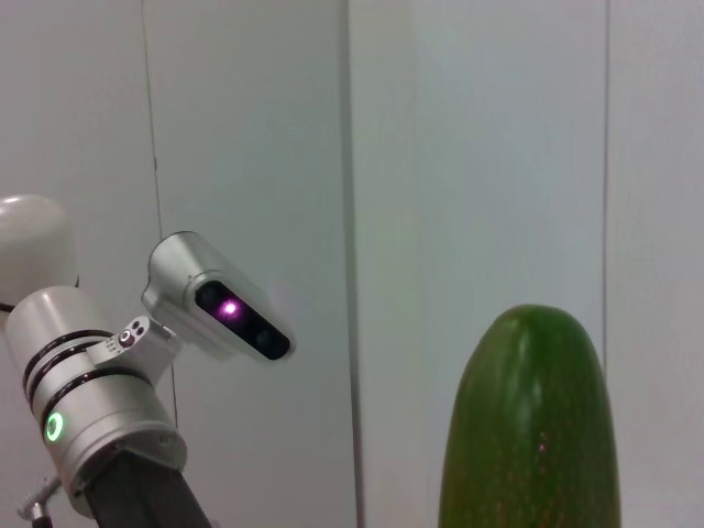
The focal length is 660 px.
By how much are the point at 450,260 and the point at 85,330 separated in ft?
1.464

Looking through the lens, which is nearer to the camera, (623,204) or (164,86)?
(623,204)

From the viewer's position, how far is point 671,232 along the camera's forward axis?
0.435 metres

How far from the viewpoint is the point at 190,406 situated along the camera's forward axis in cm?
136.9

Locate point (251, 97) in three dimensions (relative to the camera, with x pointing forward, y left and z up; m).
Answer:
(1.280, 0.207, 0.324)

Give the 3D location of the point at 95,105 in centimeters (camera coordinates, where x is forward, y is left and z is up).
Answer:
(125.4, 49.3, 30.1)

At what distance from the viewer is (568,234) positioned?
54.0cm

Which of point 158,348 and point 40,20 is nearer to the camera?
point 158,348

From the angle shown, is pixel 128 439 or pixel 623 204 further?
pixel 623 204

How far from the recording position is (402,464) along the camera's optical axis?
109.3cm

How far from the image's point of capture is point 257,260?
1.335 metres

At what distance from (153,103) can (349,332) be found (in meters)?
0.589

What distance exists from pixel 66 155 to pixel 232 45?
0.374 meters

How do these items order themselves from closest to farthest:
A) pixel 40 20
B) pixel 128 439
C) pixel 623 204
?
pixel 128 439
pixel 623 204
pixel 40 20

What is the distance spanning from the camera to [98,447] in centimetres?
34.2

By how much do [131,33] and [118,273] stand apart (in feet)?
1.481

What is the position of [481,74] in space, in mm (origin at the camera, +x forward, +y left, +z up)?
(648, -118, 186)

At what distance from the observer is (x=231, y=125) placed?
1.286m

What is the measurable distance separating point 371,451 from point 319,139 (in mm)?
619

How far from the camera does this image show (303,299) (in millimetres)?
1358

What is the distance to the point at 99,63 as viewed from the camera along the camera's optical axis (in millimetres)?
1242

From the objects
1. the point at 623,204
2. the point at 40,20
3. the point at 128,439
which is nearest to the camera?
the point at 128,439

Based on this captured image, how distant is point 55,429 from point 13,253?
0.144 meters
